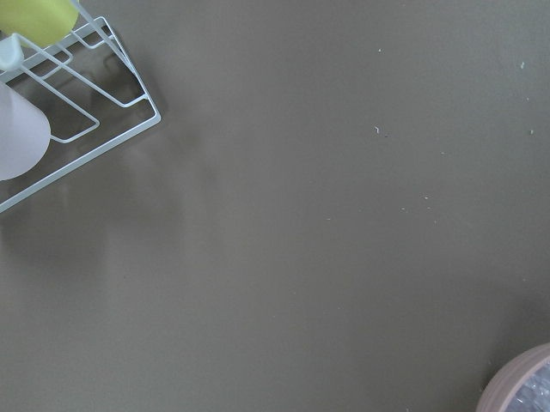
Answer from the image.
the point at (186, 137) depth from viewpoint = 42.0 centimetres.
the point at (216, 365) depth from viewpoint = 39.0 centimetres.
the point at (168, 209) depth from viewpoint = 41.1 centimetres.
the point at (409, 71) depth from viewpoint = 41.7 centimetres.
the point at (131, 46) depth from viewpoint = 43.5 centimetres.
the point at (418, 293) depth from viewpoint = 38.9 centimetres.
